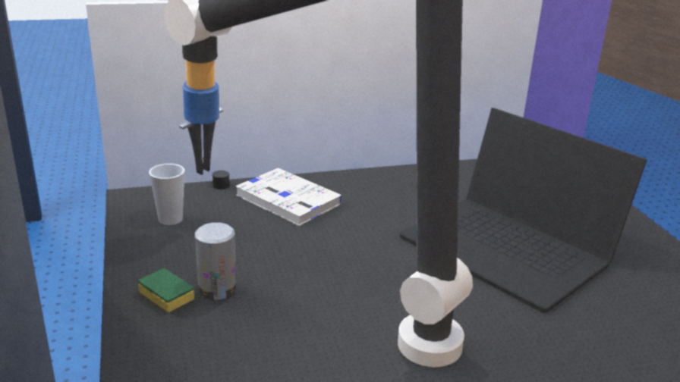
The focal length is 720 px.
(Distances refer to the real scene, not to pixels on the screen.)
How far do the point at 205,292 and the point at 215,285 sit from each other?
26 mm

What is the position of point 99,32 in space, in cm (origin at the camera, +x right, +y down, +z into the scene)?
(-55.8, -36.7, 166.3)

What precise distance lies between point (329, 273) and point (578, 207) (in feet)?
1.670

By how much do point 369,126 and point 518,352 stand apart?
0.945 meters

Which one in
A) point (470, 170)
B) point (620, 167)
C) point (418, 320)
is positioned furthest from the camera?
point (470, 170)

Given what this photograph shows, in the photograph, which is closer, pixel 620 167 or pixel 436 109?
pixel 436 109

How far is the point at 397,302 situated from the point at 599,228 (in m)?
0.438

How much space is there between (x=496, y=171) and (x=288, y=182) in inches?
17.99

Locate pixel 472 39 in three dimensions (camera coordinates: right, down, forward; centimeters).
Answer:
(35.5, -40.6, 192.3)

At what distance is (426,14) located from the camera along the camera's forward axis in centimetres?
91.1

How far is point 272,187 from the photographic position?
157.8cm

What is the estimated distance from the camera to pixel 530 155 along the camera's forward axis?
1.474m

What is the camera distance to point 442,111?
3.131ft

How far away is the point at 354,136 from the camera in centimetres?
196.1

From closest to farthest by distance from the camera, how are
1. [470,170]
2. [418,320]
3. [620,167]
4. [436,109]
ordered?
[436,109], [418,320], [620,167], [470,170]

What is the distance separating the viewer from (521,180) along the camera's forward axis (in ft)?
4.896

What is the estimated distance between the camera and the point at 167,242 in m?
1.403

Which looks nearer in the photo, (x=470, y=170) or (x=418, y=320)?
(x=418, y=320)

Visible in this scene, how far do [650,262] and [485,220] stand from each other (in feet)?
1.072

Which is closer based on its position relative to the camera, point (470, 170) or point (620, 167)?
point (620, 167)

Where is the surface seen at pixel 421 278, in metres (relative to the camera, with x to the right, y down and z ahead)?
(0.120, 0.129, 1.053)

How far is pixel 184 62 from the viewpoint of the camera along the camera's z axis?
1.746 metres

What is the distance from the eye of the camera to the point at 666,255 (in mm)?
1430
